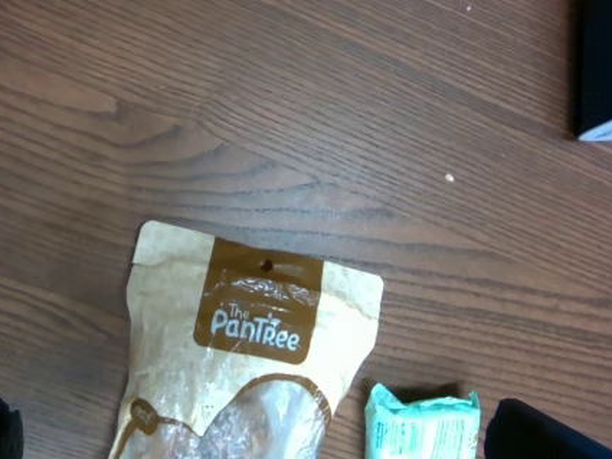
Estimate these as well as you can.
How far is the fingertip position from the teal packet seen at (x=421, y=433)? [mm]

236mm

how far is the snack bag seen at (x=255, y=318) in front of gripper along the direction its pointing
[mm]

156mm

Looking at the image, how far left or right of the fingertips is the snack bag seen at (x=255, y=318)? [mm]

9mm to the right

